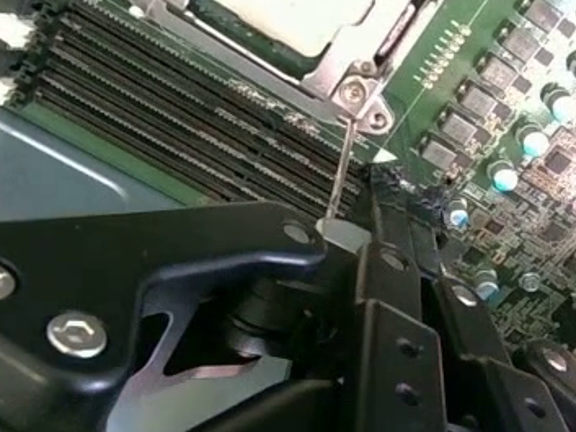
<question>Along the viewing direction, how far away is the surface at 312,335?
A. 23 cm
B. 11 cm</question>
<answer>B</answer>
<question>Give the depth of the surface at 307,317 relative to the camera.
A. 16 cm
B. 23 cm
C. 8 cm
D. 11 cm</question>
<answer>D</answer>
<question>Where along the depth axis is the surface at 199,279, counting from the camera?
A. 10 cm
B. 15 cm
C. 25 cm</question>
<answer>A</answer>
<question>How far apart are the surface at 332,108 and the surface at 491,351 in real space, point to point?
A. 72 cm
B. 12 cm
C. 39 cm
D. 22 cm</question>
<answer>B</answer>
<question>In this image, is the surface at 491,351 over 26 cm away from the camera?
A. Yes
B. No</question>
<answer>B</answer>
